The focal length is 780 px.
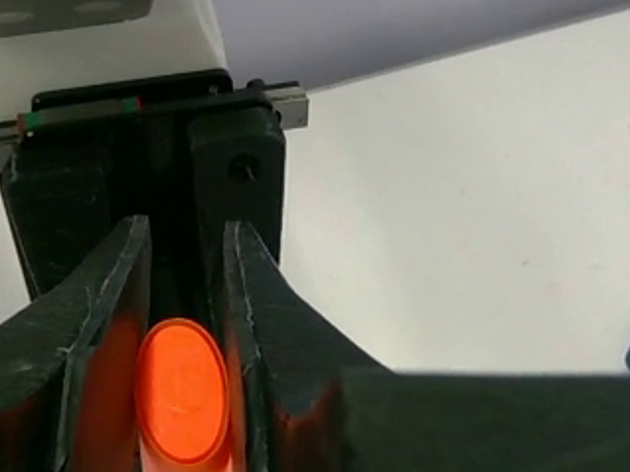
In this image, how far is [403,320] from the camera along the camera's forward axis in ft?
2.087

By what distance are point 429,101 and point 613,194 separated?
193 mm

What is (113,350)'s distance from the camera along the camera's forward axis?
10.1cm

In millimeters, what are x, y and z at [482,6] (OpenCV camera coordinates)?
(182, -249, 846)

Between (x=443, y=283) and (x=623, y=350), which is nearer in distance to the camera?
(x=623, y=350)

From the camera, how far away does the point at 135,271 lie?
0.123 m

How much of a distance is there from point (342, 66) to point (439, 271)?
0.980ft

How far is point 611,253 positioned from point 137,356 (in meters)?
0.593

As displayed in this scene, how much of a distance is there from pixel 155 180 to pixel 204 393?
0.074 metres

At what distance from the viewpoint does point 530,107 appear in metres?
0.764

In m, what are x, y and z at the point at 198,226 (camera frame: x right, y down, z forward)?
(-0.028, -0.002, 0.184)

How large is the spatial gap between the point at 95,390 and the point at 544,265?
0.601 meters

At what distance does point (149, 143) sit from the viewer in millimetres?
178

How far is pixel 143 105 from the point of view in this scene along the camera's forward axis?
0.588 feet

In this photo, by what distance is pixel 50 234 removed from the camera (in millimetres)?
175

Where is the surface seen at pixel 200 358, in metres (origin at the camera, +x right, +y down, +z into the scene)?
(-0.018, 0.019, 0.123)

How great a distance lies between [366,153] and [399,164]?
0.035 meters

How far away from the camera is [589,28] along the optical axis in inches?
32.49

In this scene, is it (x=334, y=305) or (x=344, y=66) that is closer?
(x=334, y=305)

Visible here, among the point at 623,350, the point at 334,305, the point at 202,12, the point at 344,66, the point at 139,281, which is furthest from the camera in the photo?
the point at 344,66

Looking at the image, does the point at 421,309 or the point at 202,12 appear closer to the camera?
the point at 202,12

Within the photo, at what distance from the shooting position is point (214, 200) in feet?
0.590

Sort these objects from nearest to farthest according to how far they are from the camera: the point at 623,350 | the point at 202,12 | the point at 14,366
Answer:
the point at 14,366, the point at 202,12, the point at 623,350
